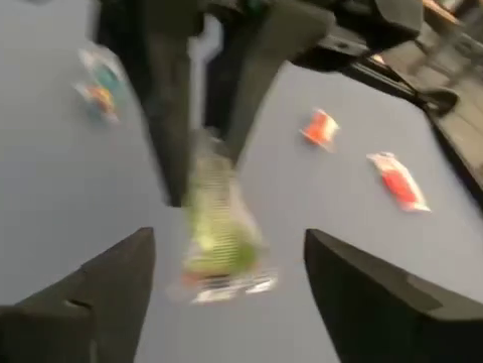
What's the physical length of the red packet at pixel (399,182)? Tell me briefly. The longest side of the red packet at pixel (399,182) is approximately 2.9 inches.
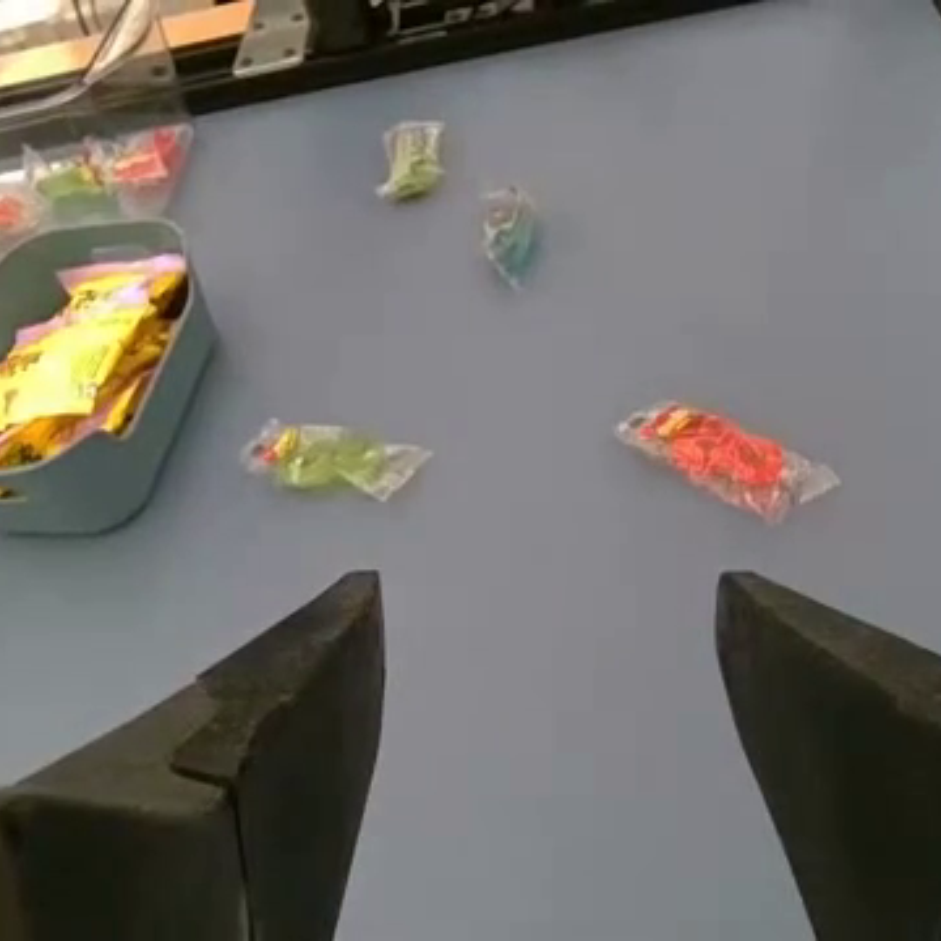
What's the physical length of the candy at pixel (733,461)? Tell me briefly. The longest side of the candy at pixel (733,461) is approximately 3.0 inches.
